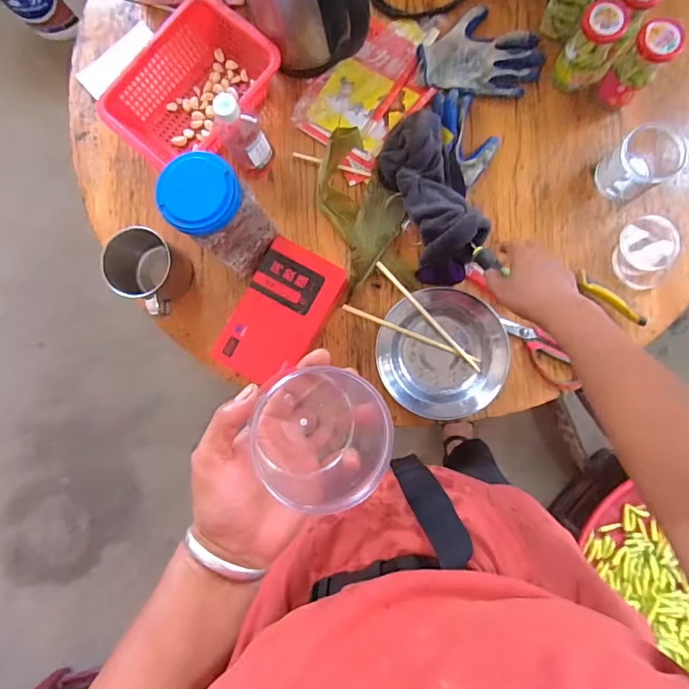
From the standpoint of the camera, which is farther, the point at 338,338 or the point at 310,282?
the point at 338,338

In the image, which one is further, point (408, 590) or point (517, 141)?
point (517, 141)

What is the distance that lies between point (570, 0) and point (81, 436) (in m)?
1.597

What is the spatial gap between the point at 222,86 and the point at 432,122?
1.167 ft

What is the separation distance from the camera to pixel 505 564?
13.38 inches

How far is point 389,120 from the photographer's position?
0.705 meters

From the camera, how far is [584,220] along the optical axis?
2.249 feet

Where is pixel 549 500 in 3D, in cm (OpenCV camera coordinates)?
(52.9, 39.8, 119.7)

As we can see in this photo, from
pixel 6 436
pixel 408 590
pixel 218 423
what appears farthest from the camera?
pixel 6 436

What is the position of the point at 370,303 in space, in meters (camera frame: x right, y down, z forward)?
(0.040, -0.066, 0.711)

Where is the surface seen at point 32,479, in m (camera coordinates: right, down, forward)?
(-0.962, 0.412, 1.411)

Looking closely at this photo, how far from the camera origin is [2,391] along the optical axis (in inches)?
56.54

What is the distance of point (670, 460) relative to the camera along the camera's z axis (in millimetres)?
324

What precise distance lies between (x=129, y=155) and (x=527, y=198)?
2.152 feet

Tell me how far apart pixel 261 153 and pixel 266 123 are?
97mm

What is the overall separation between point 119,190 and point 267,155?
266 mm

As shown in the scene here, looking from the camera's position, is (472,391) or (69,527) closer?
(472,391)

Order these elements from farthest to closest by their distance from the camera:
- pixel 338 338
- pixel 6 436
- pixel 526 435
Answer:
pixel 6 436 > pixel 526 435 > pixel 338 338

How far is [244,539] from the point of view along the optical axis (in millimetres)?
308

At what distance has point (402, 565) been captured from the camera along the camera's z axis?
330mm

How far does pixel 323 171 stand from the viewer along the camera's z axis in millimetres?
687

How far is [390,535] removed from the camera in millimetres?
345

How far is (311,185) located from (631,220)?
19.34 inches
